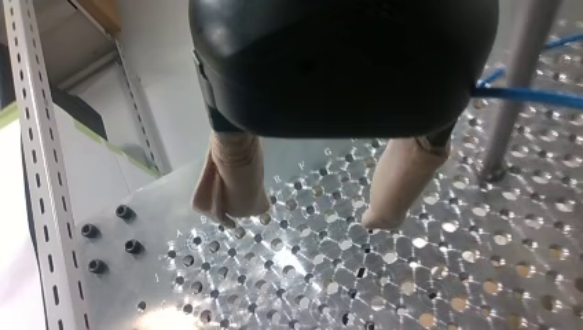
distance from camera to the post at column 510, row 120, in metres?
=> 0.203
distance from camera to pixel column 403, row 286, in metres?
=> 0.242
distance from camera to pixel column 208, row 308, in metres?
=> 0.268
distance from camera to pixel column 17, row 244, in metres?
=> 0.627
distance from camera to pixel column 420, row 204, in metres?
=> 0.259
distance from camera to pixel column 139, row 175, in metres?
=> 0.980
